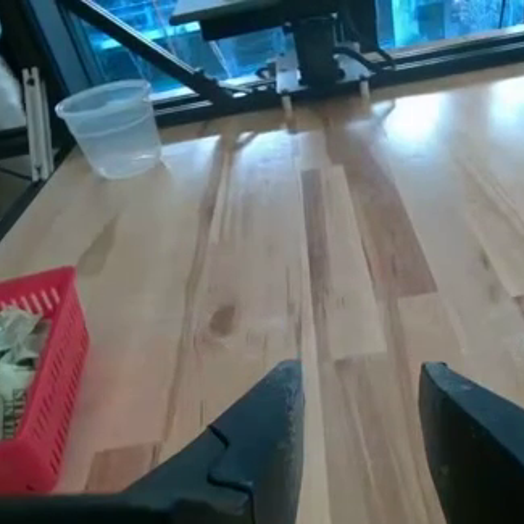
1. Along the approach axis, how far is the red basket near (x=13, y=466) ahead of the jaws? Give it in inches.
Approximately 4 inches.
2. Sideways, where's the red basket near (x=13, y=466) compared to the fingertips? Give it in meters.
0.16 meters left, more or less.
